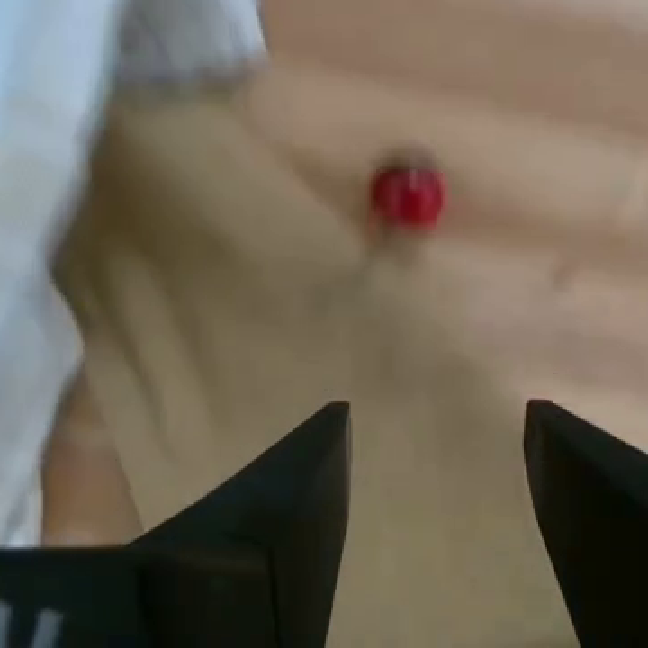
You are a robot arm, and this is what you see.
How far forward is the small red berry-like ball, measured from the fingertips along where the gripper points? The small red berry-like ball is 92 millimetres ahead.
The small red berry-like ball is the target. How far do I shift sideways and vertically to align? The move is 6 millimetres to the left and 33 millimetres up.
